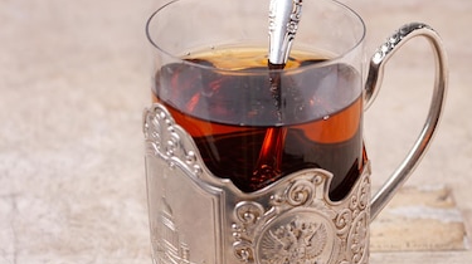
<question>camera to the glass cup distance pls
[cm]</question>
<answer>57.2 centimetres</answer>
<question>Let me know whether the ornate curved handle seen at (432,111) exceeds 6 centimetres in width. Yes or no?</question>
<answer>no</answer>
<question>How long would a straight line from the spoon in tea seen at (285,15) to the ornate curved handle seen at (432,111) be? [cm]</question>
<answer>6.6 centimetres</answer>
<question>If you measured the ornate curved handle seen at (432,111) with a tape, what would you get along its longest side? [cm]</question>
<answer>6.5 centimetres</answer>
